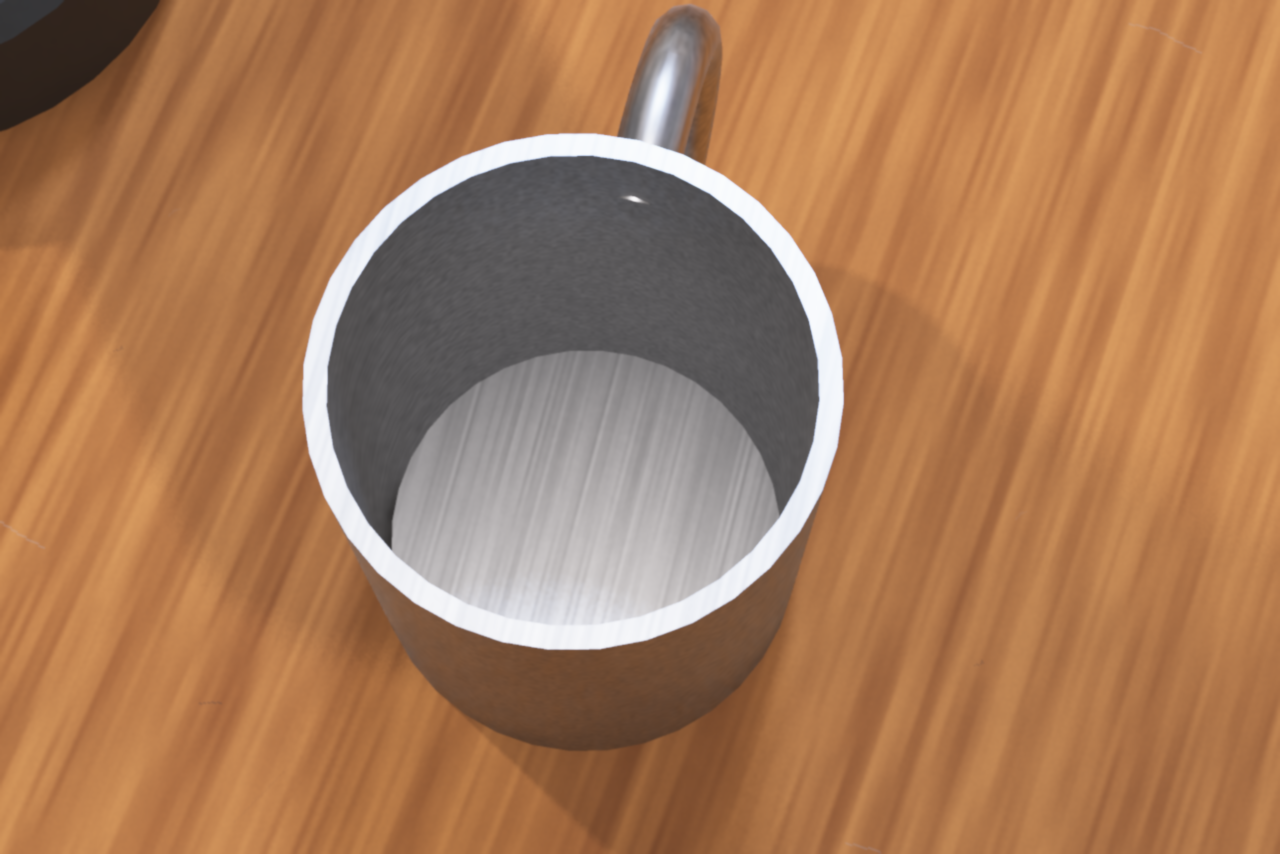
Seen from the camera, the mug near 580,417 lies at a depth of 38.0 cm.
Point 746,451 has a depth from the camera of 37.9 cm.
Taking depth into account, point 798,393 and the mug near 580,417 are 6.6 cm apart.
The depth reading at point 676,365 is 37.9 cm.
